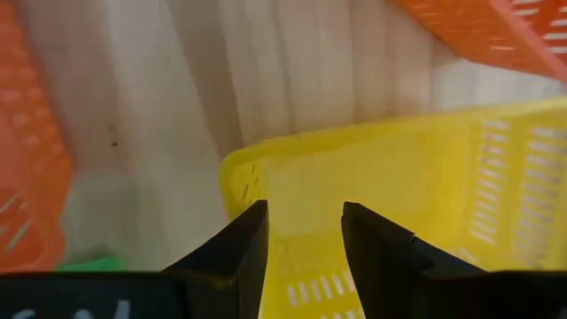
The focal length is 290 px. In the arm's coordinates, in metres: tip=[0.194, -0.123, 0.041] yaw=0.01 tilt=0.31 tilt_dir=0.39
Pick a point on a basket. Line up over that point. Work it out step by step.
Basket: at (457, 173)
Where the gripper would land: (274, 173)
Error right in the picture ≈ 0.131 m
Error up in the picture ≈ -0.010 m
Picture right, in the arm's axes = (cos(yaw), sin(yaw)) = (cos(0.01), sin(0.01)) = (1.000, 0.010)
Picture up, in the arm's axes = (-sin(yaw), cos(yaw)) = (-0.010, 1.000)
Move = error right · picture right + error up · picture up = 0.131 · (1.000, 0.010) + (-0.010) · (-0.010, 1.000) = (0.131, -0.009) m
Goal = tip + move = (0.194, -0.123) + (0.131, -0.009) = (0.325, -0.132) m
Length of the move = √(0.131² + (-0.009)²) = 0.131 m
Already lined up (within 0.02 m)? 0.131 ≥ 0.02, so no
